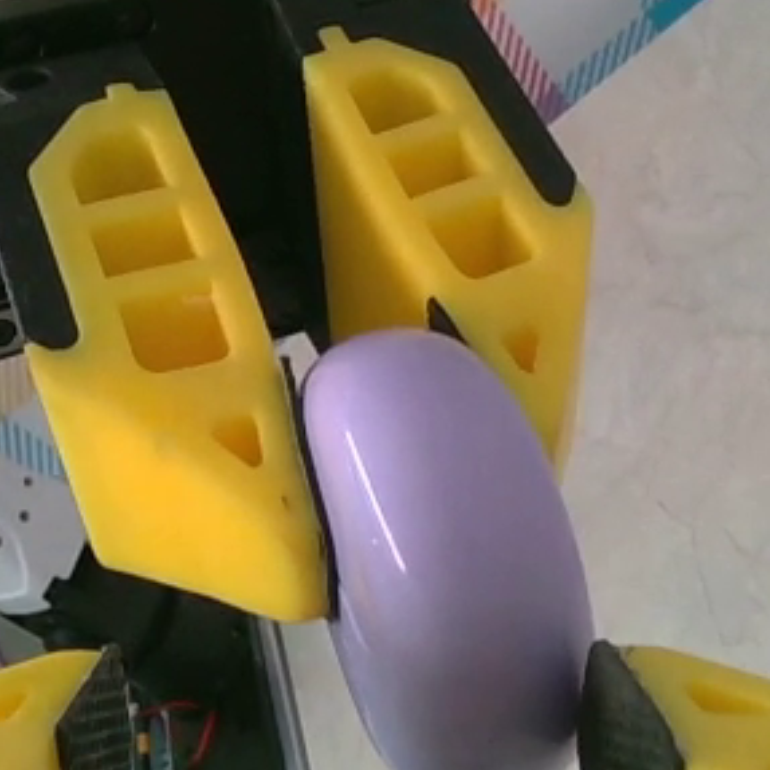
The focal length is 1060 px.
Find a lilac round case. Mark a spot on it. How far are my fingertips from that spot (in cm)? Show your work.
Where the fingertips would meet: at (353, 704), depth ≈ 9.3 cm
Lilac round case: at (465, 623), depth ≈ 8.9 cm
Forward = object depth − fingertip depth = 8.9 − 9.3 = -0.4 cm
Right of the fingertips ≈ 0.9 cm
Down from the fingertips ≈ -0.8 cm
Distance = √(forward² + right² + down²) = √((-0.4)² + 0.9² + (-0.8)²) = 1.3 cm
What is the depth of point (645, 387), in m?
0.567
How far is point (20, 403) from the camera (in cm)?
87.7
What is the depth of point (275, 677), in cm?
60.6
